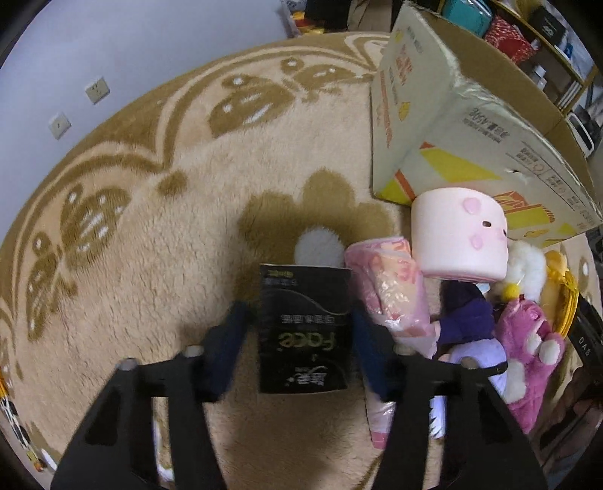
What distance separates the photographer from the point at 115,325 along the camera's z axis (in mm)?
114

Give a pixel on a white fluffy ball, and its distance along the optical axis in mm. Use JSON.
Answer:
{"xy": [319, 247], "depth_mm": 144}

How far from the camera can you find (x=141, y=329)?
0.379 ft

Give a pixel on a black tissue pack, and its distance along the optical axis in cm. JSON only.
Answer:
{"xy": [305, 332], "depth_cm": 10.3}

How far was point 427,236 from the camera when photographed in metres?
0.122

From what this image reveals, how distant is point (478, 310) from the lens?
116mm

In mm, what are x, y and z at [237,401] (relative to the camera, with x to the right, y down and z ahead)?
(-36, 92, 112)

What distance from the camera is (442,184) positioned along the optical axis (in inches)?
4.76

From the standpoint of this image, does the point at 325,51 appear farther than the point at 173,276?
Yes

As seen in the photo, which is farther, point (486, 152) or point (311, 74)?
point (311, 74)

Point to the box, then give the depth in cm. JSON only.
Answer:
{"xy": [470, 124], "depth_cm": 7.1}

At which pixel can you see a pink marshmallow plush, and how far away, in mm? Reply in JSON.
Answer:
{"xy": [459, 234], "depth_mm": 108}

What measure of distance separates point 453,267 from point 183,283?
157 millimetres

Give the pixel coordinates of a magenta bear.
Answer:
(528, 346)

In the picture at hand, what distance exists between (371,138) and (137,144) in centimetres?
22.2

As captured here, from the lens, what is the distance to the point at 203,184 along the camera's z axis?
15.1 centimetres

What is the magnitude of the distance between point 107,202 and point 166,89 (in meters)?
0.160

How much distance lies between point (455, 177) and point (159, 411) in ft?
0.774

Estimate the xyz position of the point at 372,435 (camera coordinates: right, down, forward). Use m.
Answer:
(0.047, 0.119, 0.106)

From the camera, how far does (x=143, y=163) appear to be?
167 millimetres

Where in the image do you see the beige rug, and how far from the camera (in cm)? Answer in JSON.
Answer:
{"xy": [150, 271], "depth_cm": 12.6}

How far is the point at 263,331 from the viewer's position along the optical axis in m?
0.101

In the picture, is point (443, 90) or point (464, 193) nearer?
point (443, 90)
